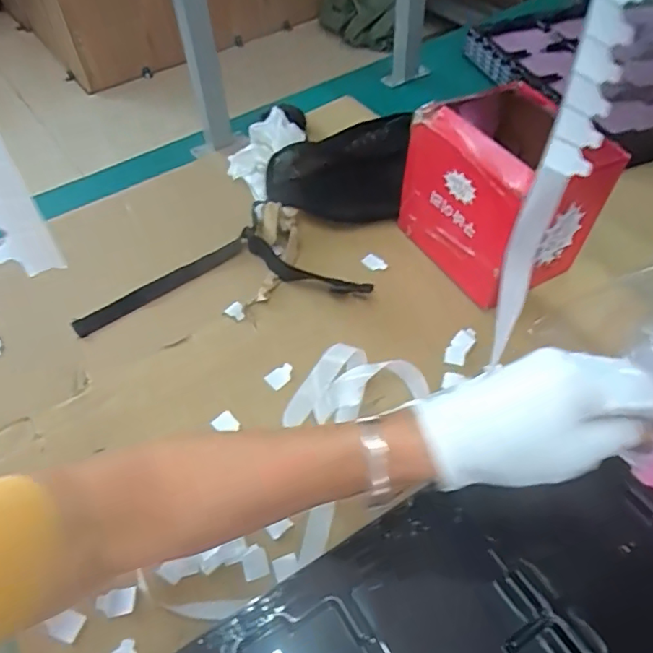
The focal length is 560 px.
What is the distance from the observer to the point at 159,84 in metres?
2.277

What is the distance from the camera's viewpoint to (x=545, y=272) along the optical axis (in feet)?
1.853

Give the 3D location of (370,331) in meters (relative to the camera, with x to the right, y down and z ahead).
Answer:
(0.049, 0.005, 0.620)

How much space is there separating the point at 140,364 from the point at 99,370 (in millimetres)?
37

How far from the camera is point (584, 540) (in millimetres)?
365

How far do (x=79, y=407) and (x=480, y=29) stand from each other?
799 millimetres

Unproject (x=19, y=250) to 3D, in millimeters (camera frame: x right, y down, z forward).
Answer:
(-146, -36, 265)

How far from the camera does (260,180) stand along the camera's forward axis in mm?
671

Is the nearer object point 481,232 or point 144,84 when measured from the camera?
point 481,232

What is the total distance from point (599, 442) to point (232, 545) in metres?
0.264

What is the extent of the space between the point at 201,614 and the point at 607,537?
28.0cm

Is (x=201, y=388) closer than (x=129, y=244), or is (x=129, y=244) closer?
(x=201, y=388)

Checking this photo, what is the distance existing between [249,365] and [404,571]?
239 mm

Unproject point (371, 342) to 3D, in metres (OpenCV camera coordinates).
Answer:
(0.050, 0.017, 0.622)

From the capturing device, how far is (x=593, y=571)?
0.356 metres

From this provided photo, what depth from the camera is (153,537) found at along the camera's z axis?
0.301 m

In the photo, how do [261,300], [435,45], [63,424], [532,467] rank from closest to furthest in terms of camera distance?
[532,467] < [63,424] < [261,300] < [435,45]

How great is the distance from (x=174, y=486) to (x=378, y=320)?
0.357 m

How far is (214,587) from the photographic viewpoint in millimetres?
400

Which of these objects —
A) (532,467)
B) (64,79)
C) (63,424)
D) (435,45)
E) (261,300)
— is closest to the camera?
(532,467)

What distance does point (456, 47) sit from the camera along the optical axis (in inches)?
33.19

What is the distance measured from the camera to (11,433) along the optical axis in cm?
46.8

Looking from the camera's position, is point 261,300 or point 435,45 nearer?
point 261,300
